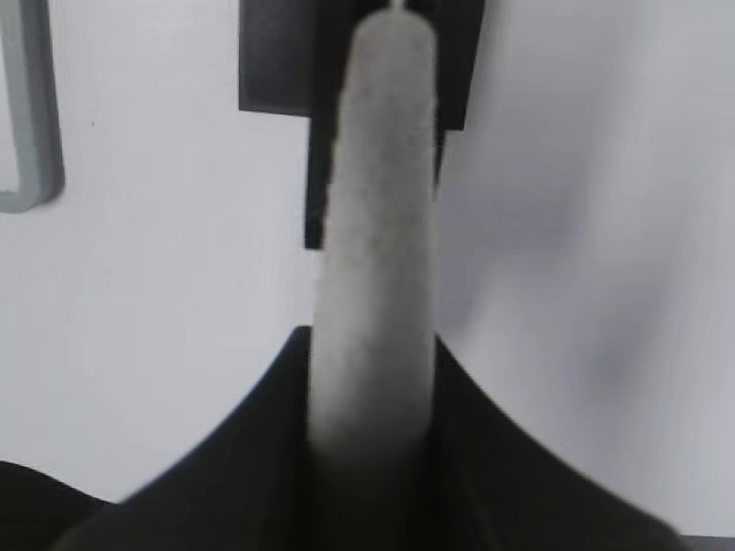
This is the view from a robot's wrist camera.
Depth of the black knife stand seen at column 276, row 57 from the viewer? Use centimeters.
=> Its depth is about 18.1 centimeters.
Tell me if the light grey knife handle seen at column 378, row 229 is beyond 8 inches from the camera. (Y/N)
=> N
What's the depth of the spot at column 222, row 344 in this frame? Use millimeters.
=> 233 millimeters from the camera.
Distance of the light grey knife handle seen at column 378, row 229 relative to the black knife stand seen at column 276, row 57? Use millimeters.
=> approx 113 millimeters
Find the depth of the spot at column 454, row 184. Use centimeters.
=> Roughly 20.5 centimeters from the viewpoint.
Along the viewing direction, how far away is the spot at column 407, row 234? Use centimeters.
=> Depth: 9.1 centimeters.
